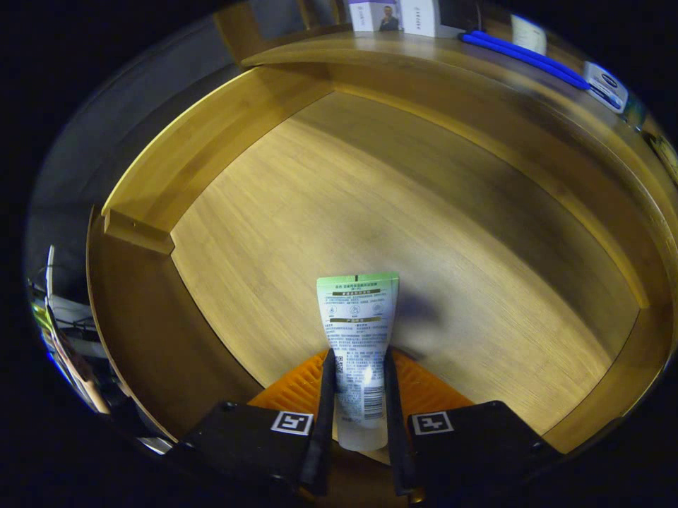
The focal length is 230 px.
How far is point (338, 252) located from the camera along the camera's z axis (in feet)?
0.536

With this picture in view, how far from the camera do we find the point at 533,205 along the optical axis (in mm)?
135

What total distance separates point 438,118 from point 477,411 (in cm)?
25.6

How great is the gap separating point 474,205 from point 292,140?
0.183 meters

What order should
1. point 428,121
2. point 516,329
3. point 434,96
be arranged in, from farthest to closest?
point 428,121 → point 434,96 → point 516,329

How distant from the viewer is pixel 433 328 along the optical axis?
135 millimetres

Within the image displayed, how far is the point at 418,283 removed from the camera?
0.476ft

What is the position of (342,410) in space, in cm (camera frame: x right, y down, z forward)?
(-0.2, 11.0, 11.1)

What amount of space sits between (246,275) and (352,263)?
3.44 inches

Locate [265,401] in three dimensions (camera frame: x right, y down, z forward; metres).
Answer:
(-0.035, 0.074, 0.078)

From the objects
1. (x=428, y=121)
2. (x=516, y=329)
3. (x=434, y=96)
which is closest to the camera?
(x=516, y=329)

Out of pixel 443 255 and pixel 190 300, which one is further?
pixel 190 300

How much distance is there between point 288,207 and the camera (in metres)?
0.183

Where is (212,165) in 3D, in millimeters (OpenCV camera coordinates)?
(-138, -109, 204)

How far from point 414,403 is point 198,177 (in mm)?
278

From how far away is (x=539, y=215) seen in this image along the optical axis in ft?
0.432

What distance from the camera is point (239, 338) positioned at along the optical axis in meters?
0.166

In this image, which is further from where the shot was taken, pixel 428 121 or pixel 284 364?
pixel 428 121

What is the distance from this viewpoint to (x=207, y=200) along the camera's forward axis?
21.2 centimetres

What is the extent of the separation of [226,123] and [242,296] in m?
0.195

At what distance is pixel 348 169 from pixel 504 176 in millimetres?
133

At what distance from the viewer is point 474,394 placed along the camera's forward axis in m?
0.114

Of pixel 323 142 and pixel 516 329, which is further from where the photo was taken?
pixel 323 142
